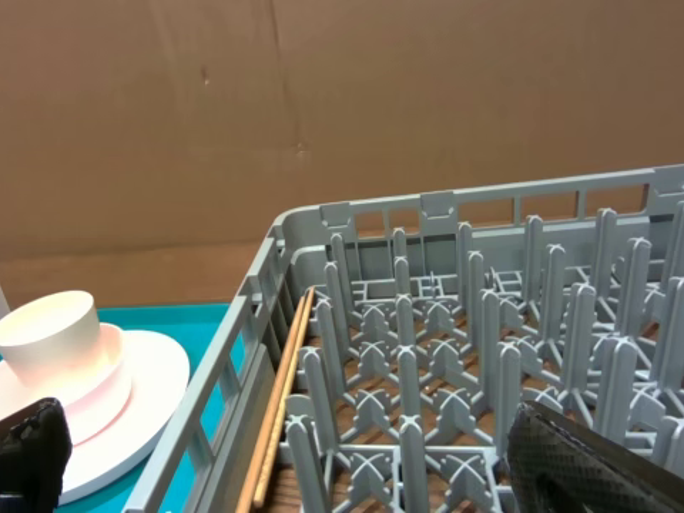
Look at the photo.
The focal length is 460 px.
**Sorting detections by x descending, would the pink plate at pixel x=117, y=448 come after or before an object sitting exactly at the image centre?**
after

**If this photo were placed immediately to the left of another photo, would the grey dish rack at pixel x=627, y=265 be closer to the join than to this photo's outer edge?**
yes

